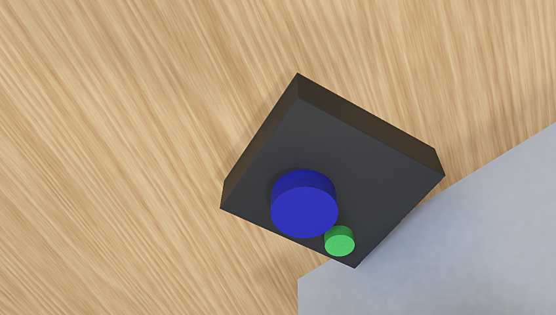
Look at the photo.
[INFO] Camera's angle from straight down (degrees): 35 degrees
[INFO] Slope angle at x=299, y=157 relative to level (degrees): 0 degrees
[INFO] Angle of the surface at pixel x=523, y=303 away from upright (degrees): 0 degrees
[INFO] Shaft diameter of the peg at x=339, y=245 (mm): 15 millimeters
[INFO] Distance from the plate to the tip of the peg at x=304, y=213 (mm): 14 millimeters
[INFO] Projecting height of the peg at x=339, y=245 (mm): 7 millimeters
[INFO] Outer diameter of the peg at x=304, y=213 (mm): 32 millimeters
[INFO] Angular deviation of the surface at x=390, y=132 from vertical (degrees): 0 degrees
